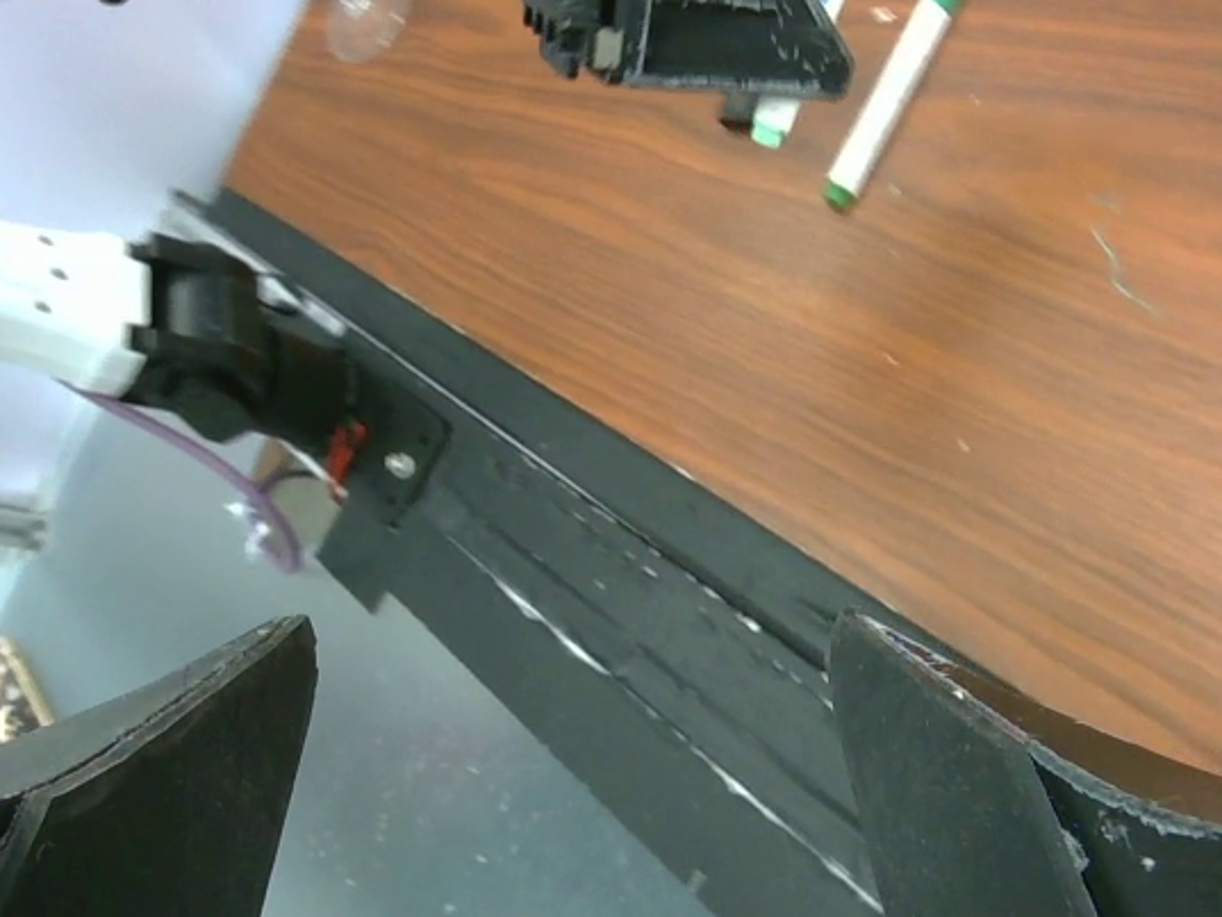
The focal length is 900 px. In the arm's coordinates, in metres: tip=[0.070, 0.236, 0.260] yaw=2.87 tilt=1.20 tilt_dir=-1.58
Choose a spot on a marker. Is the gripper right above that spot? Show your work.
Marker: pixel (913, 51)
Where the gripper would land: (922, 706)
Error right in the picture ≈ 0.027 m
Error up in the picture ≈ 0.280 m
Picture right, in the arm's axes = (cos(yaw), sin(yaw)) = (cos(2.87), sin(2.87)) = (-0.963, 0.268)
Picture up, in the arm's axes = (-sin(yaw), cos(yaw)) = (-0.268, -0.963)
Move = error right × picture right + error up × picture up = 0.027 × (-0.963, 0.268) + 0.280 × (-0.268, -0.963) = (-0.101, -0.262) m
New position = tip + move = (0.070, 0.236) + (-0.101, -0.262) = (-0.031, -0.026) m
Length of the move = √((-0.101)² + (-0.262)²) = 0.281 m
Lined up (within 0.02 m)? 0.281 ≥ 0.02, so no
